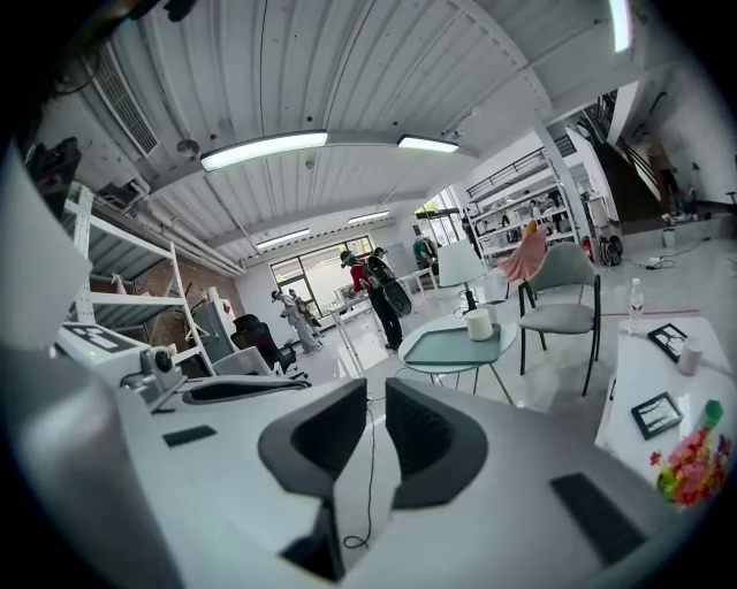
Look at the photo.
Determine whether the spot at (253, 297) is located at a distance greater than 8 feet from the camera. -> Yes.
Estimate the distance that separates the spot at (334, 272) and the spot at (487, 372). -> Approximately 15.0 feet.
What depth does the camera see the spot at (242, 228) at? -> Approximately 8.3 feet.
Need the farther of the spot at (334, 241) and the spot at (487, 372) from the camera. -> The spot at (334, 241).
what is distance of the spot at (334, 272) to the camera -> Approximately 16.6 feet.
